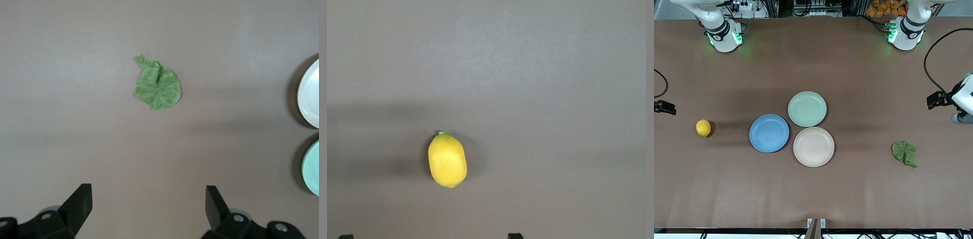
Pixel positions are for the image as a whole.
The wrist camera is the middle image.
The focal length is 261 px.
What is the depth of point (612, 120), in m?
0.439
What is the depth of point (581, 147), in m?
0.449
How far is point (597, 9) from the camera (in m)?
0.400
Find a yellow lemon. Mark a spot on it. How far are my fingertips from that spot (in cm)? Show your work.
Where the fingertips would meet: pixel (431, 237), depth ≈ 16.4 cm
Yellow lemon: pixel (447, 161), depth ≈ 40.0 cm
Ahead = object depth - fingertip depth = 40.0 - 16.4 = 23.6 cm
Right of the fingertips ≈ 0.9 cm
Down from the fingertips ≈ -3.1 cm
Total distance = √(ahead² + right² + down²) = √(23.6² + 0.9² + (-3.1)²) = 23.8 cm
